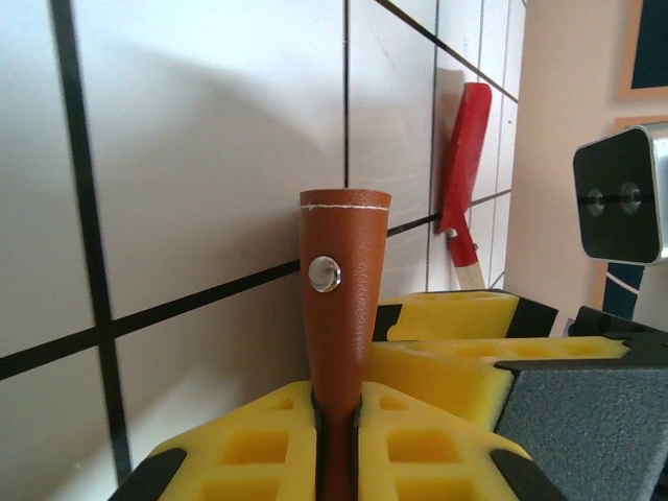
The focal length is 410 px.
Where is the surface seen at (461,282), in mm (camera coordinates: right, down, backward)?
(91, 21, -290)

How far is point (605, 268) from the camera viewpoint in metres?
0.499

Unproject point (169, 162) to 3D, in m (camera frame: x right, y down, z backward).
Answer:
(-0.037, -0.021, -0.094)

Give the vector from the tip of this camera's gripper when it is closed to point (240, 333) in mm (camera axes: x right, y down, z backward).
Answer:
(-28, -11, -26)

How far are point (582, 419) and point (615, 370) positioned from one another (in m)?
0.012

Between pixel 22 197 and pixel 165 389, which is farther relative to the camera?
pixel 165 389

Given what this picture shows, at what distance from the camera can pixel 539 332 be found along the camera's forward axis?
0.159m

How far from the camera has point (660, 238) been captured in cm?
12.4

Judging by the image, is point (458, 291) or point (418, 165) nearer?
point (458, 291)

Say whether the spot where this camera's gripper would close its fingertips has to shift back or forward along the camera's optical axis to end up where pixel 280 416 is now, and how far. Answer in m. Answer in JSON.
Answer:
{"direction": "back", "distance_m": 0.019}

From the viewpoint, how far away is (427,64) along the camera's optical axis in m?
0.221

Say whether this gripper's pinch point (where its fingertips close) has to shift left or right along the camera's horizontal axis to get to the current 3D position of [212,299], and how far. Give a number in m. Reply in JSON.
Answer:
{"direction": "left", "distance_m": 0.033}

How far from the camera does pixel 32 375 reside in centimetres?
7.4

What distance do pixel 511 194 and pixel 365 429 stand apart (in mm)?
523

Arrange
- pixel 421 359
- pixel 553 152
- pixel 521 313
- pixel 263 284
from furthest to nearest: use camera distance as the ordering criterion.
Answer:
1. pixel 553 152
2. pixel 521 313
3. pixel 263 284
4. pixel 421 359

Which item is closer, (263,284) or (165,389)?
(165,389)

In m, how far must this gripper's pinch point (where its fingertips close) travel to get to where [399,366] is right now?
0.017

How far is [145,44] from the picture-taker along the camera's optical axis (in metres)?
0.085

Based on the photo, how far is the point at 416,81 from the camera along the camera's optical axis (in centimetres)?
21.1

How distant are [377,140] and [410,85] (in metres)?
0.047

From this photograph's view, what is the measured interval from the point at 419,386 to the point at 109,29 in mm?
97

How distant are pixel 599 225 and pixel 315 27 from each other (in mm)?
122

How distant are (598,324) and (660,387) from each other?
2.50 inches

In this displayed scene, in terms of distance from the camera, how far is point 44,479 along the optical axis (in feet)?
0.255

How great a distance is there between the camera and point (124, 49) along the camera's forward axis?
3.23 inches

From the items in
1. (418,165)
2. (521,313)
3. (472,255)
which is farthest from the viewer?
(472,255)

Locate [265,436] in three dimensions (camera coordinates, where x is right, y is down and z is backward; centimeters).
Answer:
(-1.1, 3.2, -7.1)
